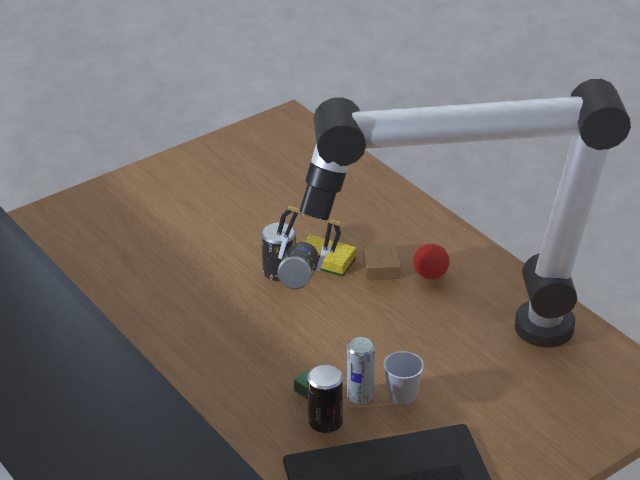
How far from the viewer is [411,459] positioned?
252.9 centimetres

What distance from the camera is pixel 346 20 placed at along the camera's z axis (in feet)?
17.207

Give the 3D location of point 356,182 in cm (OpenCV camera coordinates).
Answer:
(8.7, -13.6, 326.1)

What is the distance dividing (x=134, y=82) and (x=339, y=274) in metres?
2.137

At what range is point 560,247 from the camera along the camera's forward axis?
2.664 metres

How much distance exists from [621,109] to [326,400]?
753mm

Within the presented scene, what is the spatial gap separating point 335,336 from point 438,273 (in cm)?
27.8

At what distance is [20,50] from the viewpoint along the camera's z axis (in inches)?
200.12

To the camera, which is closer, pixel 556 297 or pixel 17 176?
pixel 556 297

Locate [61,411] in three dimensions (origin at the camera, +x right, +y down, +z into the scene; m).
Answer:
(-0.529, 0.351, 2.812)

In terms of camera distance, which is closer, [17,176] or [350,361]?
[350,361]

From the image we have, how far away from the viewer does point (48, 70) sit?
195.46 inches

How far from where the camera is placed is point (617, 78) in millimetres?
4883

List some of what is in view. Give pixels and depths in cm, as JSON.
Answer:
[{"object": "can", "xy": [325, 399], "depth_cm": 254.2}]

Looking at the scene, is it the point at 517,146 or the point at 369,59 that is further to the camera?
the point at 369,59

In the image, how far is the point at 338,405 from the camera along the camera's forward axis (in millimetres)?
2566

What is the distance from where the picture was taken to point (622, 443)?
2573 millimetres

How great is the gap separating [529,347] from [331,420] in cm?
47.2
